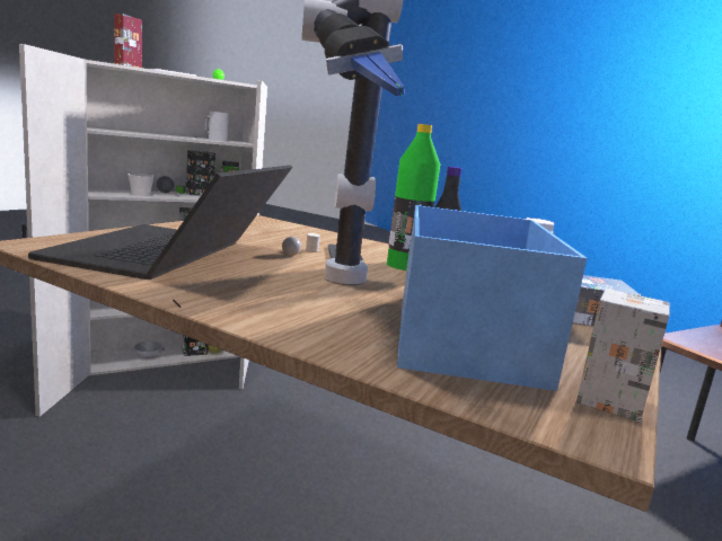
### How far is the bottle located at 412,193 from the box located at 623,353? (in mm) Just the number.
615

### I need the actual distance from the spot at pixel 662,443 to the laptop located at 191,240, not the on-screen one. (in mm) Just the number.
1900

### How much more remote from the camera is the bottle located at 412,193 than the box located at 623,353? (in mm) Just the number.
527

### Does the camera see the laptop located at 191,240 at a greater distance than the spot at pixel 662,443?
No

### Which is nearer to us in this shot, the spot at pixel 707,455 or the spot at pixel 112,241?
spot at pixel 112,241

### The spot at pixel 324,425 is how far from the camera? (in mm) Just the number.
1856

### Please report the distance between the lens and the spot at pixel 236,96. (in mm) Just the number.
2192

### What's the z-distance of the spot at pixel 344,209 from the camera? (in mm) Just the number.
993

